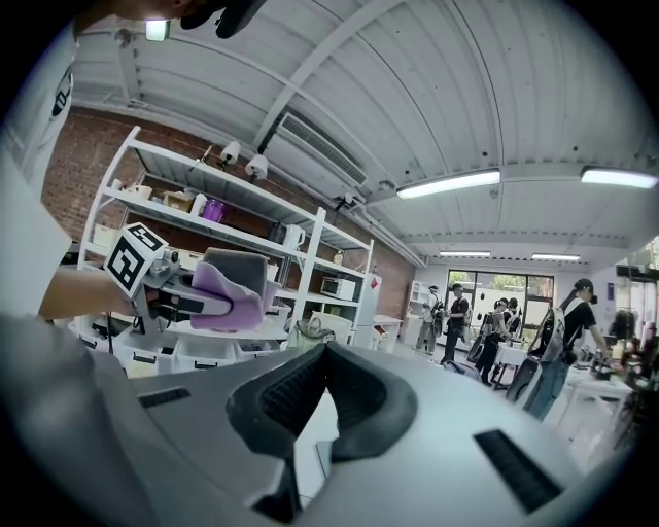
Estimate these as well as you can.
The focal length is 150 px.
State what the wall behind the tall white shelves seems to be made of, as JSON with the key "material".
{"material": "brick"}
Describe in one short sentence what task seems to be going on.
Someone seems to be handling a purple item with a hand-held gripper near some shelves.
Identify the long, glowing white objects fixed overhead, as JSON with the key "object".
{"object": "ceiling lights"}
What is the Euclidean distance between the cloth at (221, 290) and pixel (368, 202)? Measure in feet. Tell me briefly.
About 8.9 ft.
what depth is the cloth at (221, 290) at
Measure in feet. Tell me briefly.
Somewhere near 0.7 ft.
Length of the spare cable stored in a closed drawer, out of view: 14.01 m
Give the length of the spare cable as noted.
14.01 m
